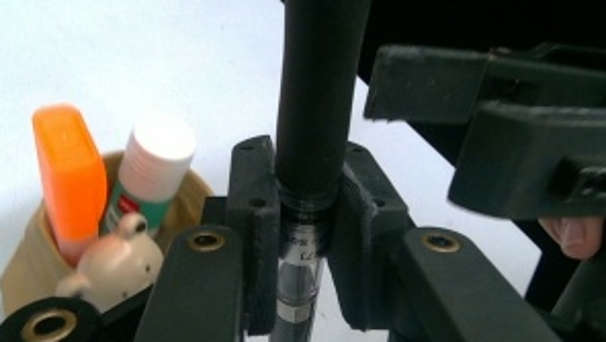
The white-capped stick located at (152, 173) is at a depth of 166 mm.
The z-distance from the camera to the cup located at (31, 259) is 158 mm.
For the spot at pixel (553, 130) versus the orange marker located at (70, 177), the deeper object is the orange marker located at (70, 177).
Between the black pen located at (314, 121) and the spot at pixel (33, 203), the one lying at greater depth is the spot at pixel (33, 203).
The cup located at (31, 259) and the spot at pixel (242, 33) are 343 mm apart.
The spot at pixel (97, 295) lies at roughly 130 mm from the camera.
